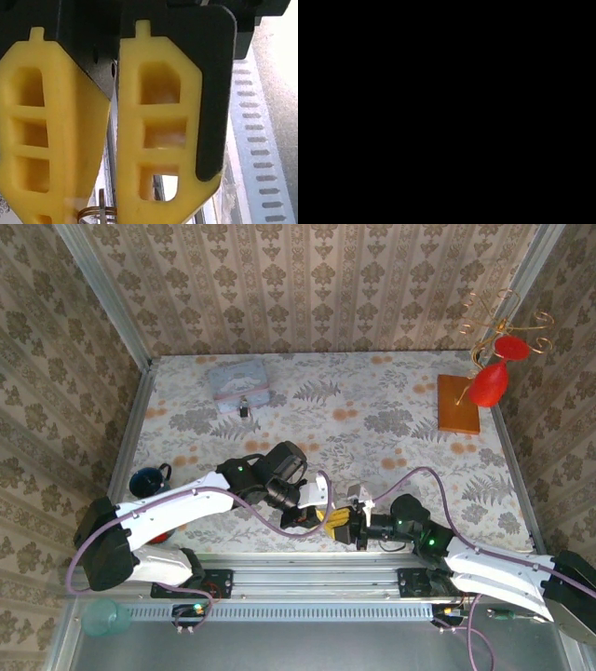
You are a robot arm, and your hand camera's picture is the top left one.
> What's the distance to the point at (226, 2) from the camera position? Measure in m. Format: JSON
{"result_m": 0.113}
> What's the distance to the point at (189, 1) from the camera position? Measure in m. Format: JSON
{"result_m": 0.082}
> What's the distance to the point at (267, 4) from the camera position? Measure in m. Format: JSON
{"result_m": 0.114}
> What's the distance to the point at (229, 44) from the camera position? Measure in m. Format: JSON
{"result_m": 0.081}
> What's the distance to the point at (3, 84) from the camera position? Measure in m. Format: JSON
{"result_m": 0.089}
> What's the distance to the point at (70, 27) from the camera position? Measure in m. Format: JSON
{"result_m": 0.096}
